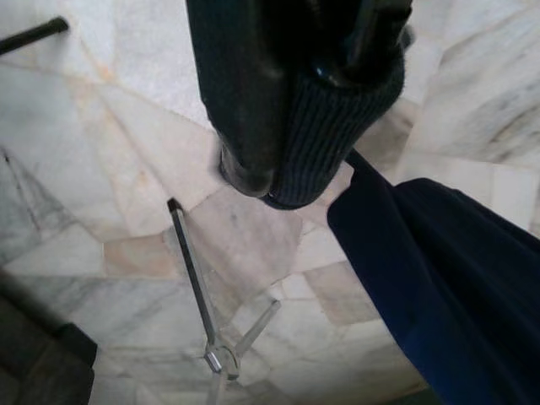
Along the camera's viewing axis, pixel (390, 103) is 2.4 inches out.
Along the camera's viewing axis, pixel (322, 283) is 37.3 inches out.
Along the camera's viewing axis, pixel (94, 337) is 39.6 inches out.
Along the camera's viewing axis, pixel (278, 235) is 34.0 inches out.
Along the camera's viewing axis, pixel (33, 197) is 31.2 inches out.
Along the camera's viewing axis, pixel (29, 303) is 36.5 inches out.
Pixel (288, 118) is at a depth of 2.4 inches.
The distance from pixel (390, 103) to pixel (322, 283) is 36.4 inches.
